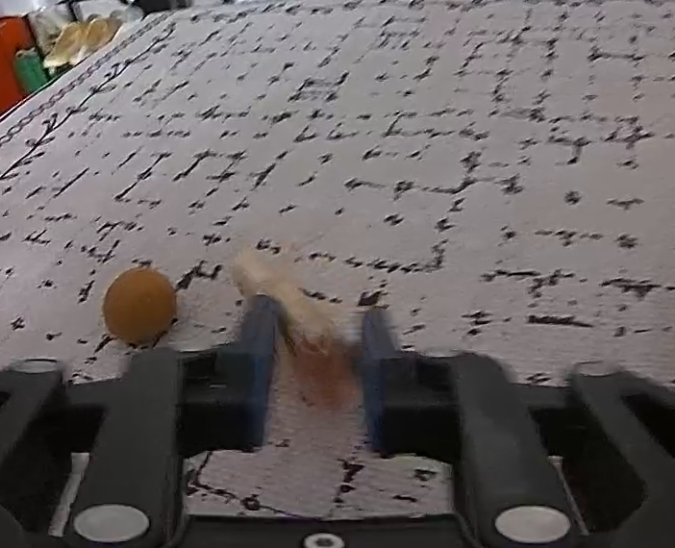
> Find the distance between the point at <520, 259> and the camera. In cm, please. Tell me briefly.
The estimated depth of the point at <520, 259> from the camera is 22.9 cm.
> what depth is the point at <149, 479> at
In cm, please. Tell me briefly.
The camera sees the point at <149, 479> at a depth of 6.7 cm.
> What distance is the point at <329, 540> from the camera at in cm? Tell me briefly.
From the lens, the point at <329, 540> is about 6.1 cm away.
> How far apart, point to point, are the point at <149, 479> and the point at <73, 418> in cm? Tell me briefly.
The point at <73, 418> lies at a distance from the point at <149, 479> of about 2.3 cm.
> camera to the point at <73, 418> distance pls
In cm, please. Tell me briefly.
From the viewpoint of this photo, the point at <73, 418> is 8.5 cm away.
